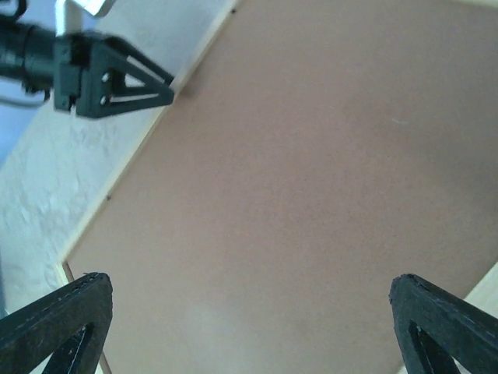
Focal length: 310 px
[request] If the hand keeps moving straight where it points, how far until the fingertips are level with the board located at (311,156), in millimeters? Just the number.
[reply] 155
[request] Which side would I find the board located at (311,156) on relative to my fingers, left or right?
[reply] right
